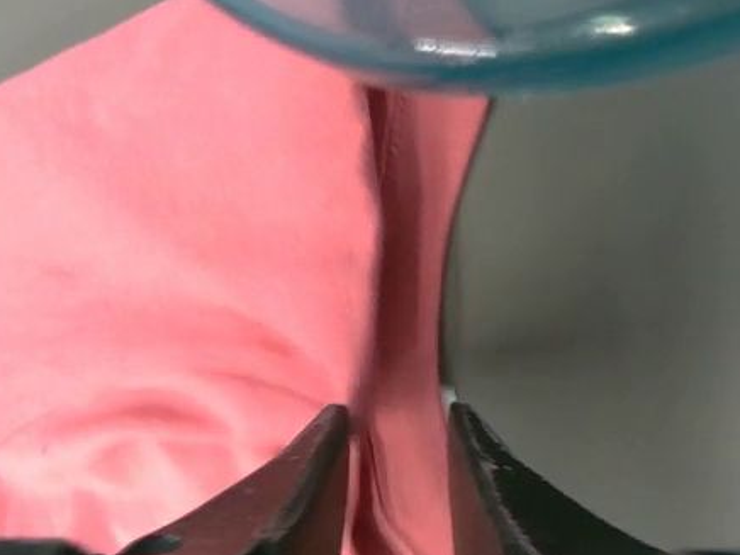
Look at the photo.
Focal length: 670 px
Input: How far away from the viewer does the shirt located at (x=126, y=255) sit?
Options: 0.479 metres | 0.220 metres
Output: 0.220 metres
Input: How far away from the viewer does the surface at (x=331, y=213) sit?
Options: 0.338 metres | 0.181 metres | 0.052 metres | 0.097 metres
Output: 0.181 metres
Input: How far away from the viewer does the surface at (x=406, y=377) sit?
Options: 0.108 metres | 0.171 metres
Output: 0.171 metres
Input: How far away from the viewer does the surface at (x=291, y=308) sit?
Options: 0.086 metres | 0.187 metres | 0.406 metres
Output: 0.187 metres
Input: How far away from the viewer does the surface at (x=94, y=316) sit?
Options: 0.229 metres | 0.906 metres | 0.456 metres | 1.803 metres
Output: 0.229 metres
